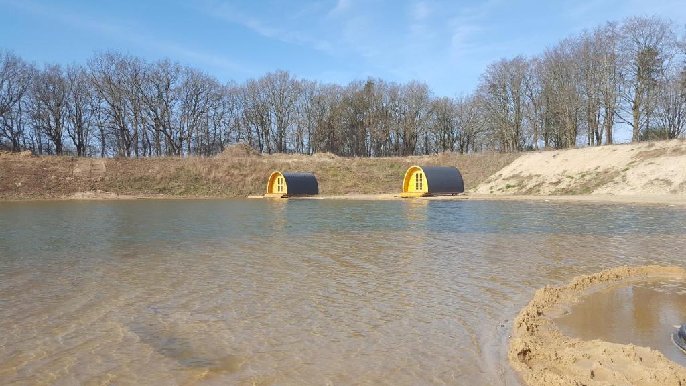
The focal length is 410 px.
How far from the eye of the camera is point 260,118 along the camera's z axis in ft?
207

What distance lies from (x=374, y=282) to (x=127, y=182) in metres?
39.5

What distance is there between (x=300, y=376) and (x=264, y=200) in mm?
28597

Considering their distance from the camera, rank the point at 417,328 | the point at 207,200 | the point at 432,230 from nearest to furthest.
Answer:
the point at 417,328
the point at 432,230
the point at 207,200

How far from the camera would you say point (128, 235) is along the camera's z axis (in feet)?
36.9

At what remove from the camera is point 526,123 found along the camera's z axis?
48.1m

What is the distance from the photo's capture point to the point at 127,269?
6.91 meters

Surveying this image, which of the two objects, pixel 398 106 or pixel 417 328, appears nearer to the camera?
pixel 417 328

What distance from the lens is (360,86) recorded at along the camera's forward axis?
6556 centimetres

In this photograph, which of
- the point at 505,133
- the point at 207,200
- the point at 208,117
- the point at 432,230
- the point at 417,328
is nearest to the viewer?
the point at 417,328

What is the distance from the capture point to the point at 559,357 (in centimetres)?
337

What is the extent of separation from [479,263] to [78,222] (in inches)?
566

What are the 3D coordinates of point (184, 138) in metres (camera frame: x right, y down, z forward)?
(-22.62, -7.80, 58.38)

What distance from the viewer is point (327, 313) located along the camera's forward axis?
4652mm

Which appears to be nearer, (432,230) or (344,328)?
(344,328)

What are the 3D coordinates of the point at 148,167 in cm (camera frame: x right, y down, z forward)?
(-2007, -266, 4216)

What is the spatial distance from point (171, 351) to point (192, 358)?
0.91 feet

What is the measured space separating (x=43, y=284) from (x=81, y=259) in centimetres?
192

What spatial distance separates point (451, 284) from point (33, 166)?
4476cm

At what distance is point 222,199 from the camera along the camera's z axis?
35.2 m

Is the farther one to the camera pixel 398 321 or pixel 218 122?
pixel 218 122

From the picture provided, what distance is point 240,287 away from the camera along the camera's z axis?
5.73 metres

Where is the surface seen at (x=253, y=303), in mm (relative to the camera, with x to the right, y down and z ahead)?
(-1099, 1362, 5023)
